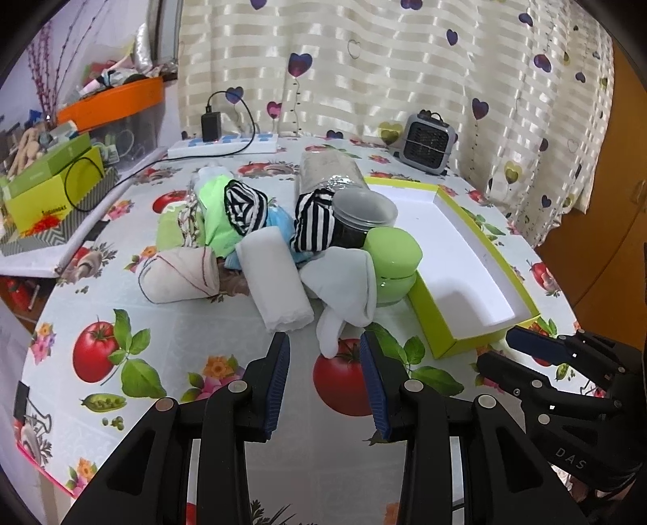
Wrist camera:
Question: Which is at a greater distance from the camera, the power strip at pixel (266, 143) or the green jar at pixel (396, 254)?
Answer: The power strip

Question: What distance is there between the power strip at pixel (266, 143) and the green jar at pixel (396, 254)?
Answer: 42.0cm

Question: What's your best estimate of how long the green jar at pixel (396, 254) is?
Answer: 6.6cm

